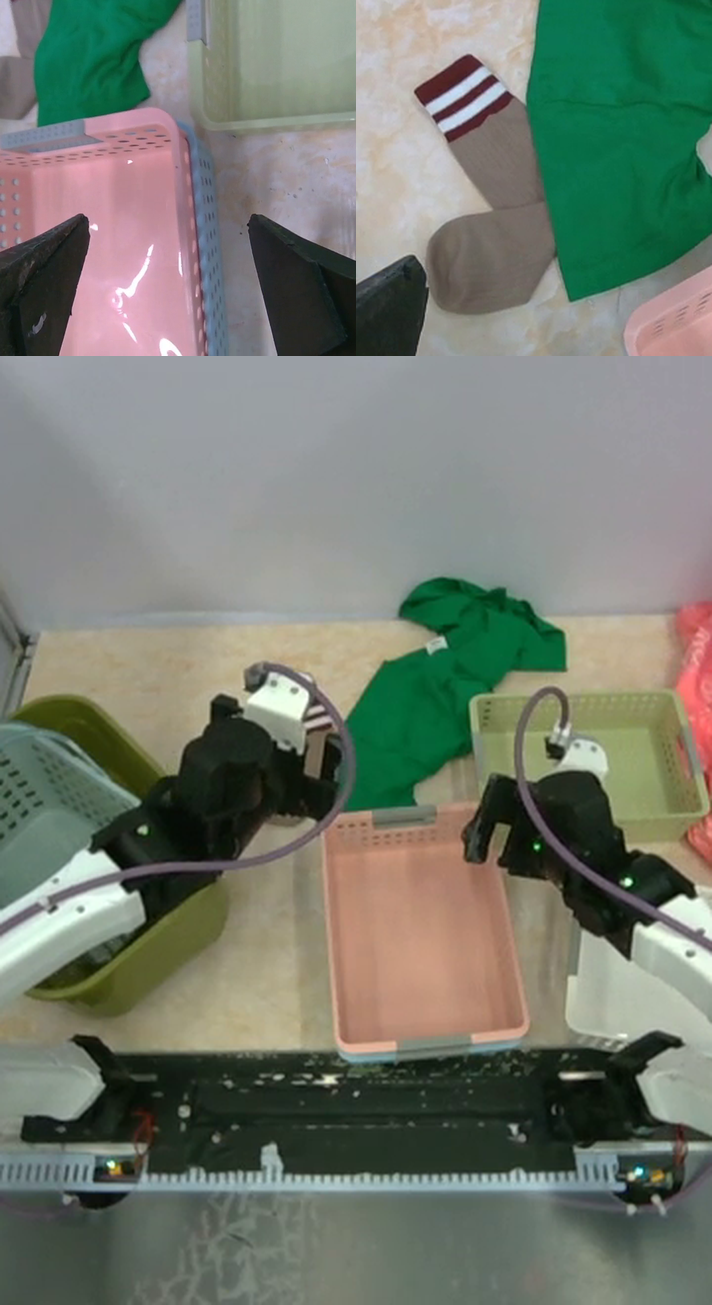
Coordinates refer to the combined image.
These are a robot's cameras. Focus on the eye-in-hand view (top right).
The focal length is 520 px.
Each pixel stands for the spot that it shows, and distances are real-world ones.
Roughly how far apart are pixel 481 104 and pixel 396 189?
4.03 inches

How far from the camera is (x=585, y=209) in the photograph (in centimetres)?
39.1

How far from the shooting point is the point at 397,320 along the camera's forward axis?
128 mm

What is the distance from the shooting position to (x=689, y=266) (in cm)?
38.2

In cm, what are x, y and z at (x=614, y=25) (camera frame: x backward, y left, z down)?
(-46.6, -7.3, -13.6)

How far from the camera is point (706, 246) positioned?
385mm

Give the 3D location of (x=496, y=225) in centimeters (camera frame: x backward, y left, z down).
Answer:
(-41.1, 2.9, 3.8)

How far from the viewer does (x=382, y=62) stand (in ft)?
1.631

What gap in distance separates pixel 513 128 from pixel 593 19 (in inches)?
5.03

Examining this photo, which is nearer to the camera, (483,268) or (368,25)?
(483,268)

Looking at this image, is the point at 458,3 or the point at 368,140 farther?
the point at 458,3

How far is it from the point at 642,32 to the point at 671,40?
2.8 centimetres

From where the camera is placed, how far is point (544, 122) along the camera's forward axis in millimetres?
439

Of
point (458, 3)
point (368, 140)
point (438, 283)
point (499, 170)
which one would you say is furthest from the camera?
point (458, 3)

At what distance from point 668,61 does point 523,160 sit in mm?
144

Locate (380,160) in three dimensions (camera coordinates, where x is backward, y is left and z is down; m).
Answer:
(-0.456, 0.131, -0.014)

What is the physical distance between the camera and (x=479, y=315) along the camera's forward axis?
1.282 feet

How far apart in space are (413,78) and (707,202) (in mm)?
283

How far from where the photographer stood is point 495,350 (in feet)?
1.244

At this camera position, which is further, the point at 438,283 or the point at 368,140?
the point at 368,140

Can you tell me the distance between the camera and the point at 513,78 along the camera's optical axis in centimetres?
47.1

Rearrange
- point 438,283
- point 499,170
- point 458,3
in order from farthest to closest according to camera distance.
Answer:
point 458,3 > point 499,170 > point 438,283

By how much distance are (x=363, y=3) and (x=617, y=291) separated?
0.375 metres
